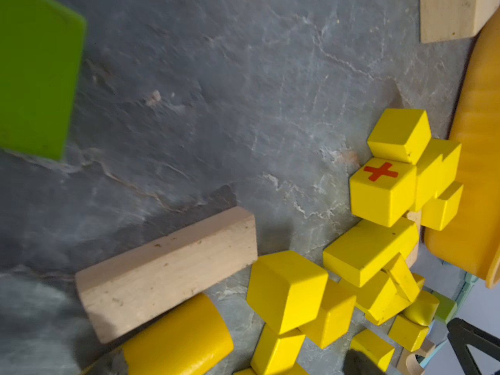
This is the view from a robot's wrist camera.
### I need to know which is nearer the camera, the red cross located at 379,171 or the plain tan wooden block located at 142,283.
The plain tan wooden block

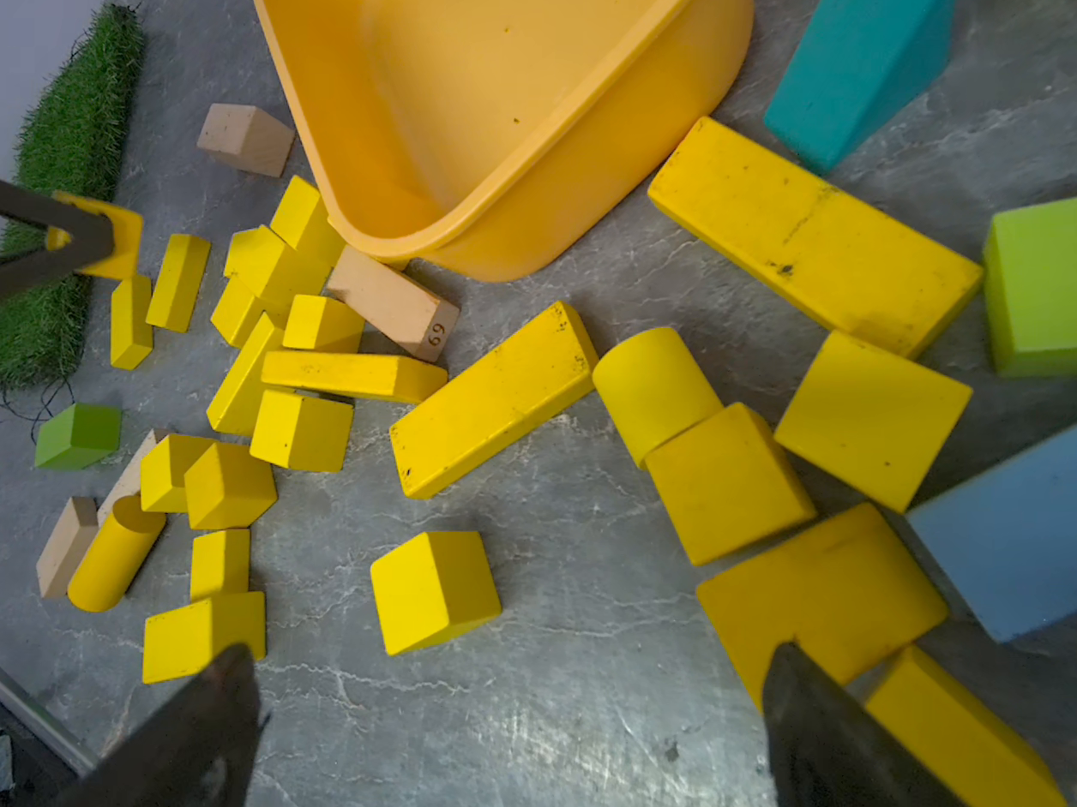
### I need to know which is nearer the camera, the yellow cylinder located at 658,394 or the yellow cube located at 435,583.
The yellow cylinder

